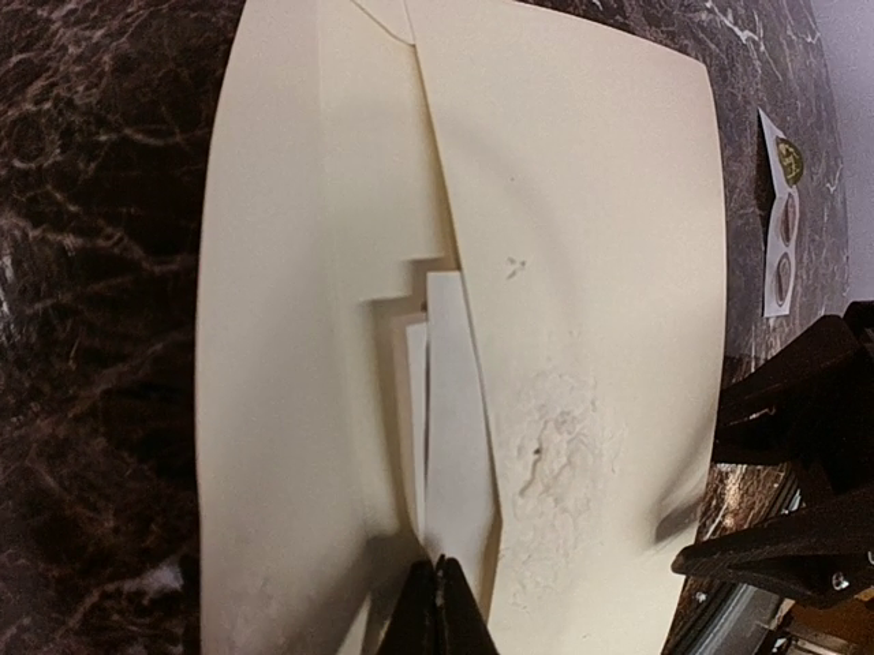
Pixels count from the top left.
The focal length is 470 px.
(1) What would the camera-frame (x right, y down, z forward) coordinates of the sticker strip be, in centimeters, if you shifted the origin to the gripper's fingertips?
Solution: (19.2, -11.4, 11.0)
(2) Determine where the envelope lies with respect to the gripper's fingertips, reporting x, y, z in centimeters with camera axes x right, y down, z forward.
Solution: (3.6, -7.4, 1.3)
